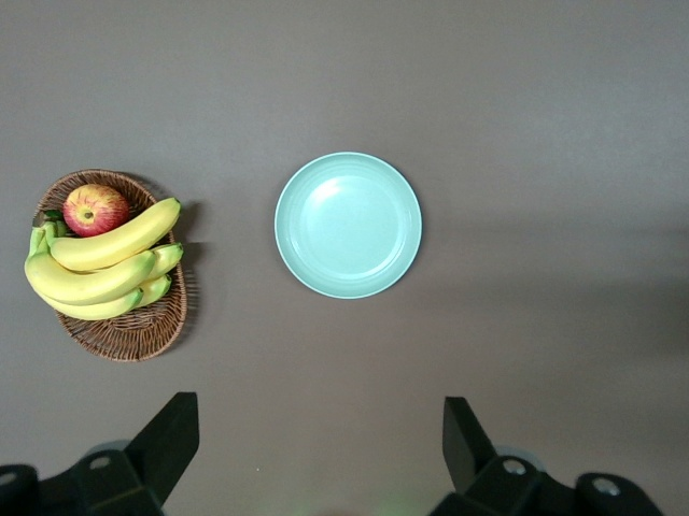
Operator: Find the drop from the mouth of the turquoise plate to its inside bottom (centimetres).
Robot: 2.0cm
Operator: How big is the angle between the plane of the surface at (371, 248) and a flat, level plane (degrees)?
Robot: 3°
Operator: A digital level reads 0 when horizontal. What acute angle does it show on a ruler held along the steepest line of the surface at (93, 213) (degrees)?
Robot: 10°
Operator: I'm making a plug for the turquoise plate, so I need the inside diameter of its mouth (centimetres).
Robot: 18.6cm
